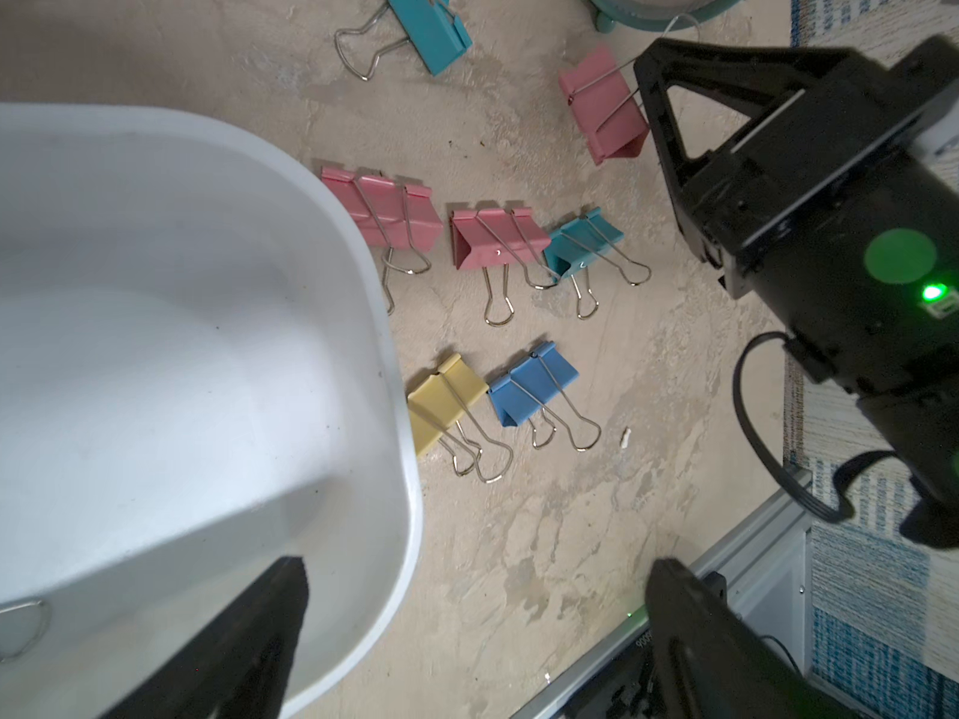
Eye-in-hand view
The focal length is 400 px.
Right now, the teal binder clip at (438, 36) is 199 mm from the gripper tips.
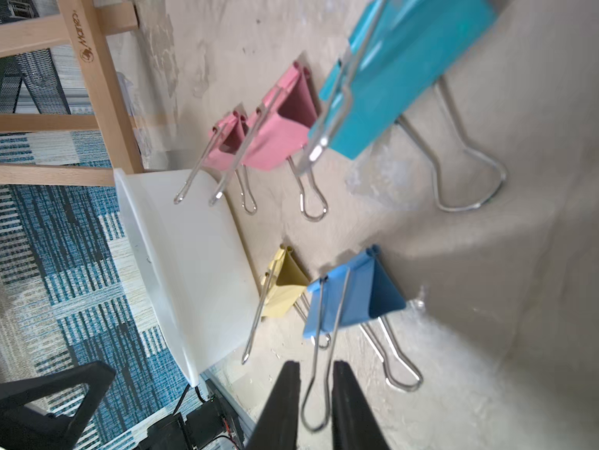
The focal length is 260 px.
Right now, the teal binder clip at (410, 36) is 101 mm from the gripper tips.
